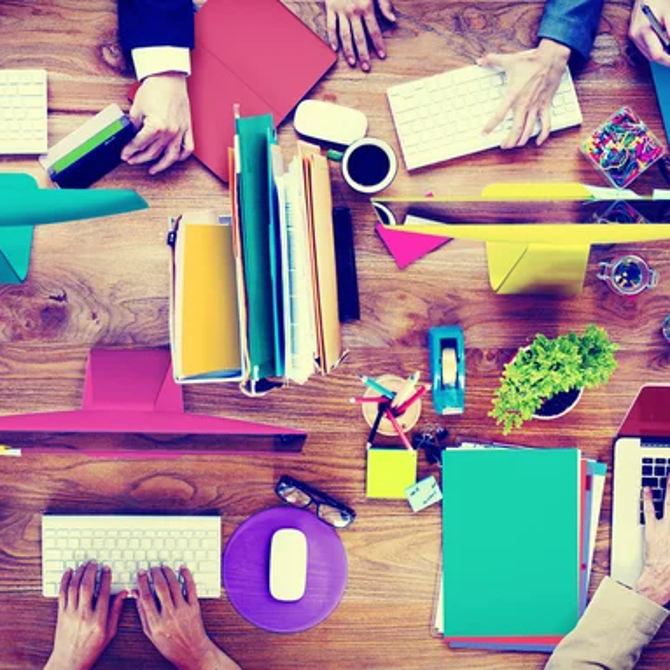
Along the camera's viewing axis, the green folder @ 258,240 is 1.4 meters out.
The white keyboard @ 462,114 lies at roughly 1.6 meters from the camera.
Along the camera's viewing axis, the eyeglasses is 1.6 meters out.
